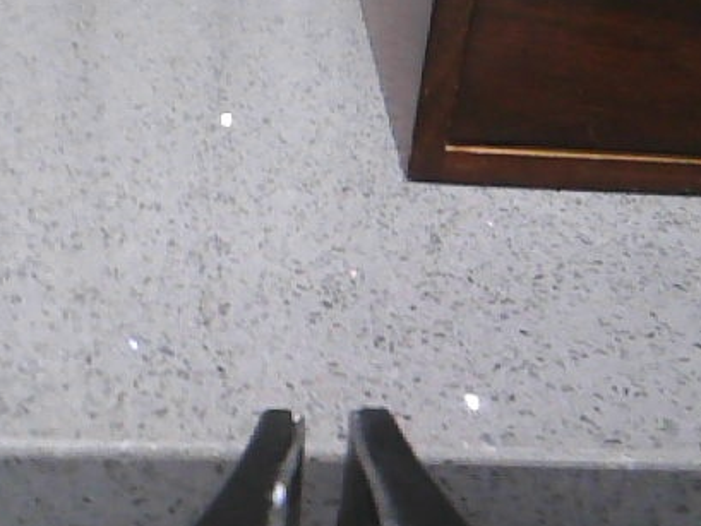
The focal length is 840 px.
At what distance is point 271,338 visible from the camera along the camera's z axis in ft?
0.723

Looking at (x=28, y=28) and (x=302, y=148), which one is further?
(x=28, y=28)

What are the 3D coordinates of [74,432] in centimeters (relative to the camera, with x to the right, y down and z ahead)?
(-6.2, 3.8, 19.0)

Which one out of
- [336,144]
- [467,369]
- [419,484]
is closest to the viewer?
[419,484]

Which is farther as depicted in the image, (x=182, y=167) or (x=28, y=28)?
(x=28, y=28)

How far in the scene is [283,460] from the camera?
3.78 inches

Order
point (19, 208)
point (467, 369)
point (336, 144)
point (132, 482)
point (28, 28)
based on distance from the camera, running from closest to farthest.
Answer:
1. point (132, 482)
2. point (467, 369)
3. point (19, 208)
4. point (336, 144)
5. point (28, 28)

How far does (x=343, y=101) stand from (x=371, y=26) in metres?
0.080

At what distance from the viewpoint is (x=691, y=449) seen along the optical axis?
7.94 inches

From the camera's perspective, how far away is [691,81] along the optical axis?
27.5 cm

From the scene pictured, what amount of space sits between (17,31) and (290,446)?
33.4 centimetres

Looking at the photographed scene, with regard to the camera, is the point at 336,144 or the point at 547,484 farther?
the point at 336,144

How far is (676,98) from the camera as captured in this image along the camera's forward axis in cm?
27.8

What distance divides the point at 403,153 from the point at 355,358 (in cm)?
10.6

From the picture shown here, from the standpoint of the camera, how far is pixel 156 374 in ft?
0.677

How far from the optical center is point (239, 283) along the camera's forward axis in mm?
238

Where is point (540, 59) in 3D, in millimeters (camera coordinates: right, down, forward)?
(60, -65, 268)

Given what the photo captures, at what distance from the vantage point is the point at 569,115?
0.920ft

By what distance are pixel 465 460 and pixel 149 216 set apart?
12.5cm

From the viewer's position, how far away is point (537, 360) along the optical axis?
22.2cm

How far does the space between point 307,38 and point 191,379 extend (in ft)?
0.776

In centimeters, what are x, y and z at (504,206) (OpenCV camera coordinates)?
(5.2, -1.9, 28.3)

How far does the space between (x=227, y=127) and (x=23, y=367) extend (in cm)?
13.8
